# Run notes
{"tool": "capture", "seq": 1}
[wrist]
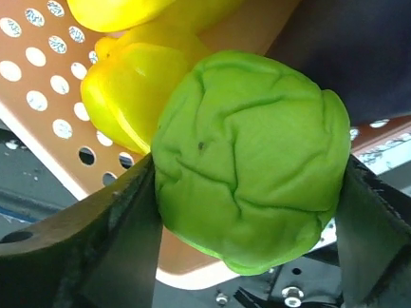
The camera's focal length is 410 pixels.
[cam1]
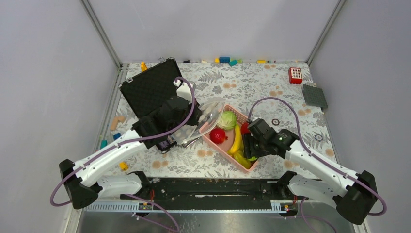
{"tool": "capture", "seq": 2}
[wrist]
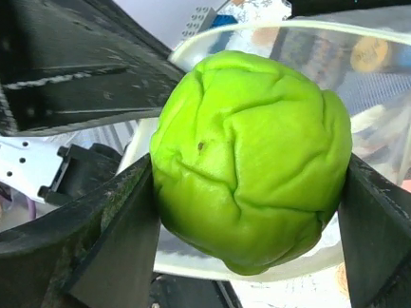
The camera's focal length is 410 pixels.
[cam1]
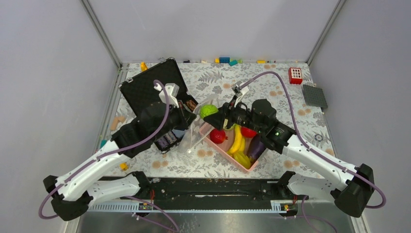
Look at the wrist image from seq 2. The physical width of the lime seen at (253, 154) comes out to 58 mm.
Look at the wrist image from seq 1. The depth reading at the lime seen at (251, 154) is 113 mm.
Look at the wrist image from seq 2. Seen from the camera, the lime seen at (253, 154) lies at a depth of 108 mm.
